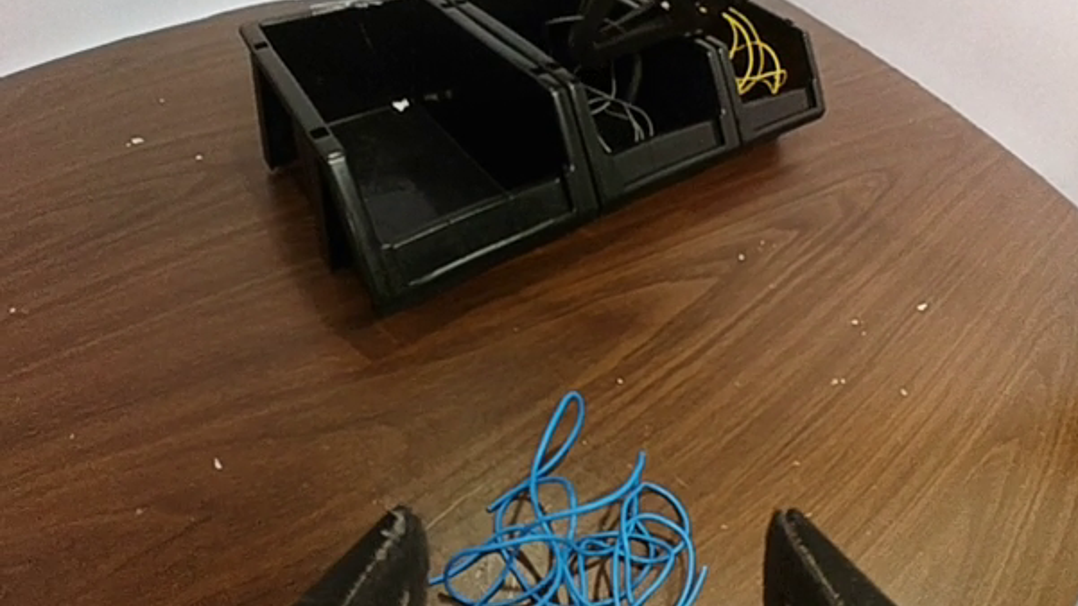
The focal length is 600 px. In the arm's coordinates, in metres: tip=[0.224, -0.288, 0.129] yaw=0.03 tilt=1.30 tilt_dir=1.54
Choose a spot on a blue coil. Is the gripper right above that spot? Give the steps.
Blue coil: at (639, 553)
Going straight down, the gripper lands: below the image
Gap right in the image ~ 0.040 m
Gap up in the image ~ 0.040 m
Image right, in the arm's axes = (cos(yaw), sin(yaw)) = (cos(0.03), sin(0.03)) = (1.000, 0.030)
Image up, in the arm's axes = (-sin(yaw), cos(yaw)) = (-0.030, 1.000)
Move = gap right * image right + gap up * image up = 0.040 * (1.000, 0.030) + 0.040 * (-0.030, 1.000) = (0.039, 0.041) m
New position = tip + move = (0.224, -0.288) + (0.039, 0.041) = (0.263, -0.247) m
Length of the move = sqrt(0.039**2 + 0.041**2) = 0.057 m
Lined up (within 0.02 m)? 0.057 >= 0.02, so no
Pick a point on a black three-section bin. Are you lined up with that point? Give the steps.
Black three-section bin: at (424, 108)
Going straight down, the gripper lands: below the image
Gap right in the image ~ -0.093 m
Gap up in the image ~ 0.304 m
Image right, in the arm's axes = (cos(yaw), sin(yaw)) = (cos(0.03), sin(0.03)) = (1.000, 0.030)
Image up, in the arm's axes = (-sin(yaw), cos(yaw)) = (-0.030, 1.000)
Move = gap right * image right + gap up * image up = -0.093 * (1.000, 0.030) + 0.304 * (-0.030, 1.000) = (-0.102, 0.301) m
New position = tip + move = (0.224, -0.288) + (-0.102, 0.301) = (0.122, 0.013) m
Length of the move = sqrt((-0.102)**2 + 0.301**2) = 0.318 m
Lined up (within 0.02 m)? 0.318 >= 0.02, so no
